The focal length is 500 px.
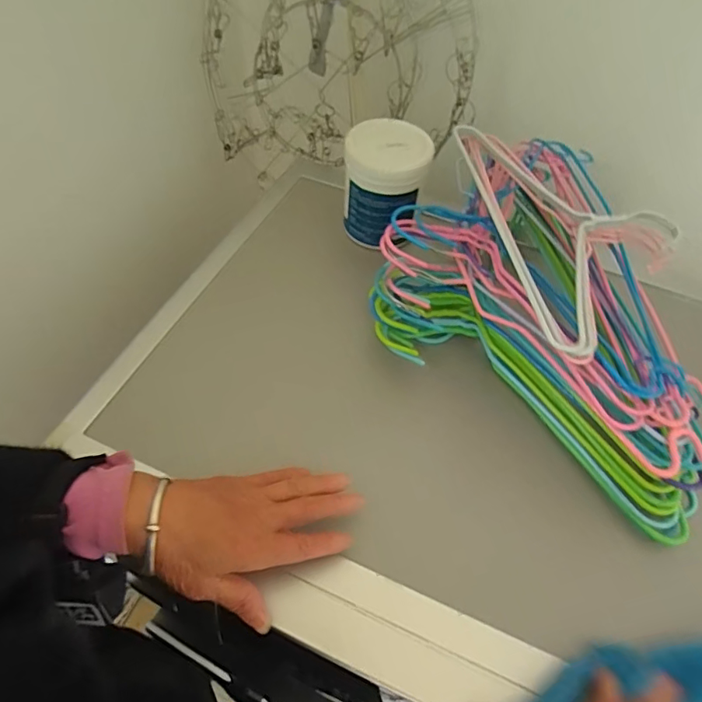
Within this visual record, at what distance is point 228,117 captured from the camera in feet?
2.401

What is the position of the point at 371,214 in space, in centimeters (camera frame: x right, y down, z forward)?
(2.2, -15.3, 56.4)

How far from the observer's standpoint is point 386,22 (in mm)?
618

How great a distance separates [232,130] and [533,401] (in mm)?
573

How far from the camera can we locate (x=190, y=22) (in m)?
0.703

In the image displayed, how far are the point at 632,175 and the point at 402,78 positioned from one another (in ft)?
1.433

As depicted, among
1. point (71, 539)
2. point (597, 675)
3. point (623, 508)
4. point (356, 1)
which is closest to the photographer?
point (71, 539)

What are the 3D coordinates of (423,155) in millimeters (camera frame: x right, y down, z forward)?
(77, -209, 539)

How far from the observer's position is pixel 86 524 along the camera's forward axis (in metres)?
0.296

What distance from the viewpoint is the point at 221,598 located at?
0.324 meters

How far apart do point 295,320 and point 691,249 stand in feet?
2.238

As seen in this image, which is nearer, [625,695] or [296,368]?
[625,695]

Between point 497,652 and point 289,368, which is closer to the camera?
point 497,652

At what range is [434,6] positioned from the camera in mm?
603

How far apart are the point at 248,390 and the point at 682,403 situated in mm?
454

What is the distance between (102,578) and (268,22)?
66.4 cm

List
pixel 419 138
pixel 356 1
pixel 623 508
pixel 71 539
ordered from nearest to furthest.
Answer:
pixel 71 539
pixel 623 508
pixel 419 138
pixel 356 1

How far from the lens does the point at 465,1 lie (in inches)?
23.03

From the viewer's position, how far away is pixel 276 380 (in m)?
0.630

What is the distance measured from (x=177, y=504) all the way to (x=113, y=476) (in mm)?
48

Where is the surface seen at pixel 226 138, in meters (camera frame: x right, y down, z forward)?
(-0.187, -0.318, 0.754)

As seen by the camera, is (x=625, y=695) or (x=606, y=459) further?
(x=606, y=459)

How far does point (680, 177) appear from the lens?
814mm
